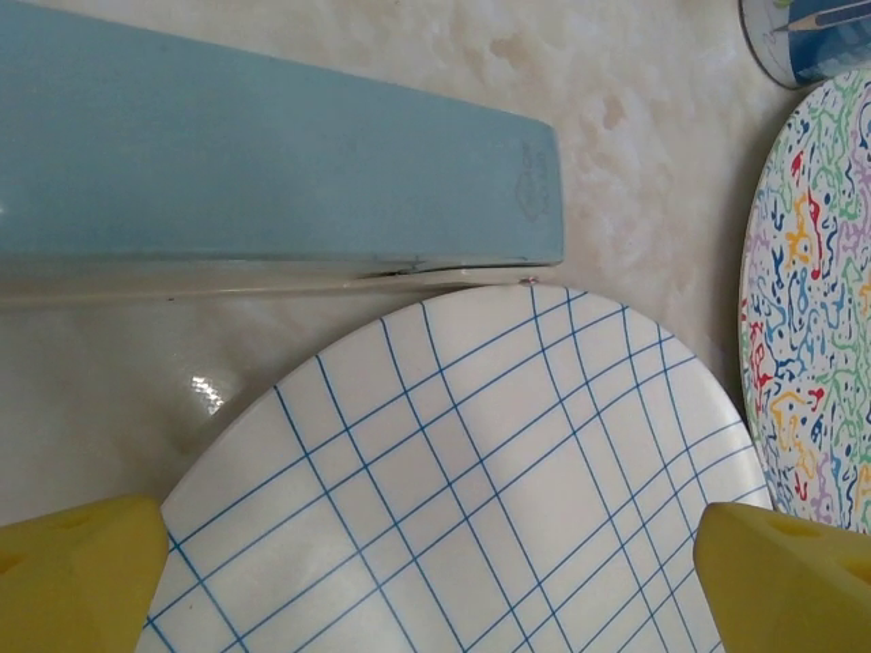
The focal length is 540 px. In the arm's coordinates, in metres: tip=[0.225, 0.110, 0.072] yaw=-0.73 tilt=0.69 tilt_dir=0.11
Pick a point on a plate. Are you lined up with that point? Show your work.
Plate: pixel (477, 476)
Where the gripper would land if lowered straight down: (325, 463)
Error right in the picture ≈ 0.049 m
Error up in the picture ≈ -0.008 m
Picture right, in the arm's axes = (cos(yaw), sin(yaw)) = (cos(-0.73), sin(-0.73)) = (0.745, -0.667)
Picture up, in the arm's axes = (-sin(yaw), cos(yaw)) = (0.667, 0.745)
Move = error right · picture right + error up · picture up = 0.049 · (0.745, -0.667) + (-0.008) · (0.667, 0.745) = (0.031, -0.039) m
Target = tip + move = (0.225, 0.110) + (0.031, -0.039) = (0.256, 0.071) m
Length of the move = √(0.031² + (-0.039)²) = 0.050 m
Lined up (within 0.02 m)? 0.050 ≥ 0.02, so no
